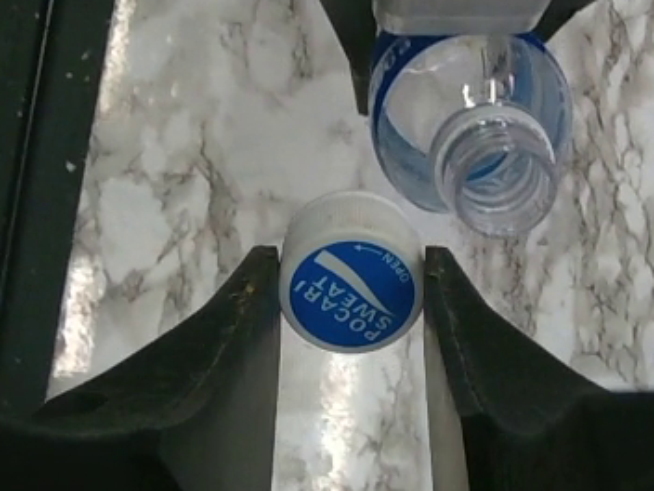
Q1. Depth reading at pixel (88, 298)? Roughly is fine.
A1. Roughly 426 millimetres.

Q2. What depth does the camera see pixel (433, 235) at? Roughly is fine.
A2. About 440 millimetres.

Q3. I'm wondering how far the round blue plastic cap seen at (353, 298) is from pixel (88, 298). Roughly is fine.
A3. 316 millimetres or so.

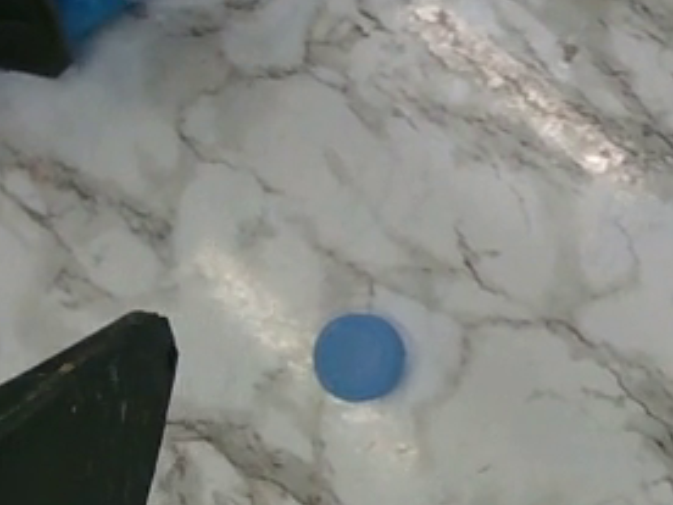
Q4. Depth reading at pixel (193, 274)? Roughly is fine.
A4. Roughly 395 millimetres.

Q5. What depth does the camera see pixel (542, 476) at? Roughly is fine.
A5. About 338 millimetres.

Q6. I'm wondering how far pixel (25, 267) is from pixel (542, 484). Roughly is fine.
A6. 233 millimetres or so.

